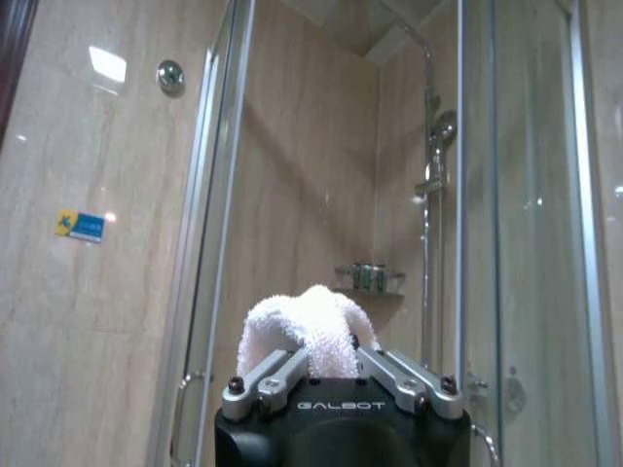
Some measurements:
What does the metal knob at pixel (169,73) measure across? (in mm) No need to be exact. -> 92 mm
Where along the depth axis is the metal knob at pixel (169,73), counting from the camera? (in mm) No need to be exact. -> 1187 mm
